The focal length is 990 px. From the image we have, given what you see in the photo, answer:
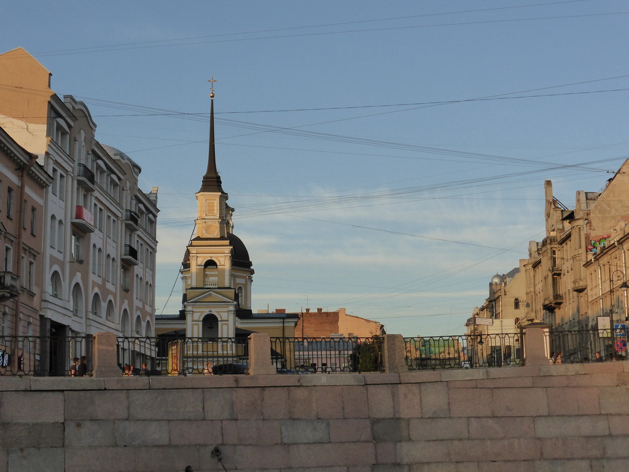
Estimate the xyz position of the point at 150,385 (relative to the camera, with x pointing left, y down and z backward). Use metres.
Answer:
(3.34, 3.06, -20.27)

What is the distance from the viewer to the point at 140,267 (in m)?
69.1

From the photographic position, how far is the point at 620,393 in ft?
70.0

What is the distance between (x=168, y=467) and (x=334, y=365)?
4.27m

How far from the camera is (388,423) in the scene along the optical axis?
21094 mm

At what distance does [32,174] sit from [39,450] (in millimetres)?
27970

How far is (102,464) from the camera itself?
19875 mm

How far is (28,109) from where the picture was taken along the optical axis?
48.0 metres

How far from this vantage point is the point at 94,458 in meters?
19.9

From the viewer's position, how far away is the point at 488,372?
70.2 ft

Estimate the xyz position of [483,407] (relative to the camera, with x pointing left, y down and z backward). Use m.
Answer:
(-3.63, 3.69, -21.30)

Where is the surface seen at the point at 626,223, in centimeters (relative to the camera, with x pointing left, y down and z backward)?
(-1830, -74, -5812)

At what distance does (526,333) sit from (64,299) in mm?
33822

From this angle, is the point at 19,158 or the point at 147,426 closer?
the point at 147,426

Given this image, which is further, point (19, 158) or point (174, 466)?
point (19, 158)

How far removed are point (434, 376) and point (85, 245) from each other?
123 feet

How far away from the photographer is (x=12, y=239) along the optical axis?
1709 inches

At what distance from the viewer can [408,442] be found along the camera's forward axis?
21031 mm

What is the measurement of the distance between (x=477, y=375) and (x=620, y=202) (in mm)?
48154

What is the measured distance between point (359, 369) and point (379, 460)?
216 centimetres

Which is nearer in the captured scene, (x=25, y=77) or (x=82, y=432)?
(x=82, y=432)
